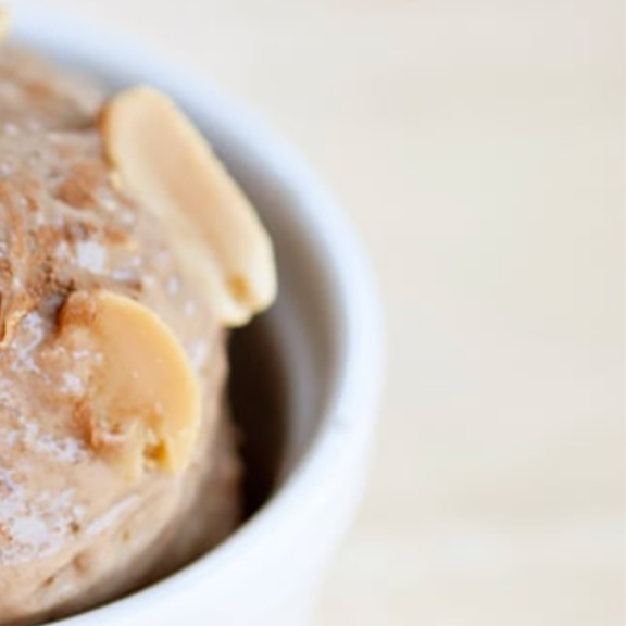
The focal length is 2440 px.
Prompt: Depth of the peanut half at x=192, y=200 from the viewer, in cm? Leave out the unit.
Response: 15.3

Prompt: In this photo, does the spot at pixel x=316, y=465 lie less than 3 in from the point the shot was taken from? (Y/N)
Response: N

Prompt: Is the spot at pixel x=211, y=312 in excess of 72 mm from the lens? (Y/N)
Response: Y

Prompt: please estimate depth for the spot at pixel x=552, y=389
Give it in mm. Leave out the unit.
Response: 195

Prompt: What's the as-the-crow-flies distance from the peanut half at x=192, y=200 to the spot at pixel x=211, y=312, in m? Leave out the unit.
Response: 0.008

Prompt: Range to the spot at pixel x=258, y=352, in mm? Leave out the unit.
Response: 168

